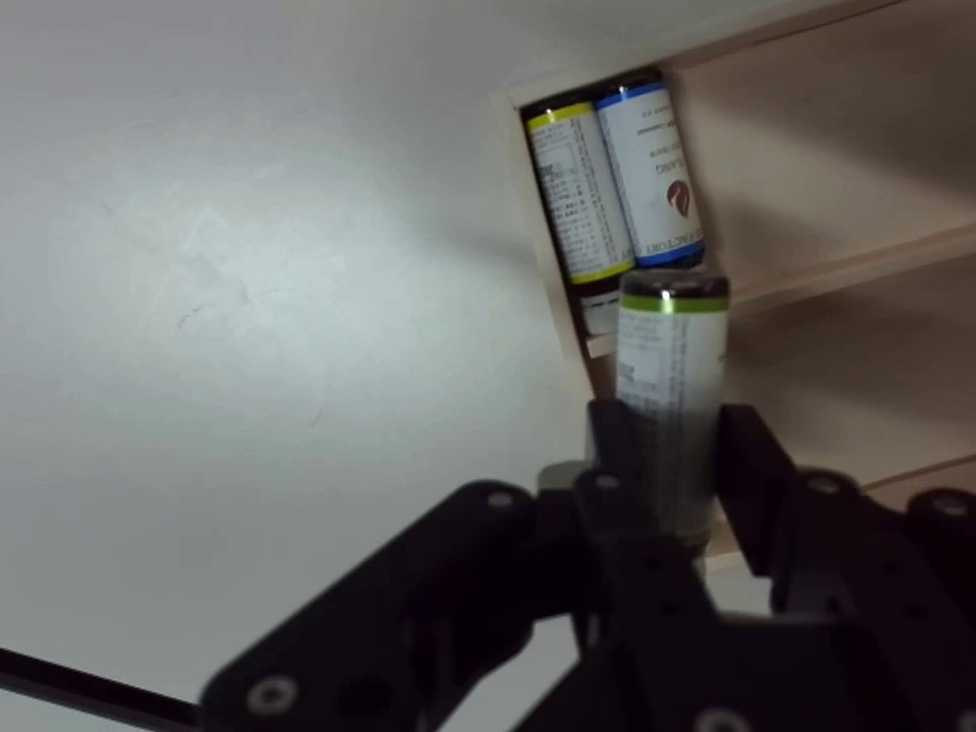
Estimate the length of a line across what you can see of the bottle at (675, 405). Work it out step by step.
Real span ~ 2.1 cm
Opposite edges: (622, 401), (718, 409)
Span in pixels = sqrt((718 - 622)**2 + (409 - 401)**2) = 96 px
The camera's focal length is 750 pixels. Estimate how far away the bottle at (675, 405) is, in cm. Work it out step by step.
Depth = focal length * real span / span in pixels = 750 * 2.1 / 96 = 16.4 cm
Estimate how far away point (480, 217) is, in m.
0.270
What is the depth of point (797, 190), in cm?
26.5
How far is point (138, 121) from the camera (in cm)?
26.4
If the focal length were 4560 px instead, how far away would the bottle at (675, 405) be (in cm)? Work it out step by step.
Depth = focal length * real span / span in pixels = 4560 * 2.1 / 96 = 99.8 cm
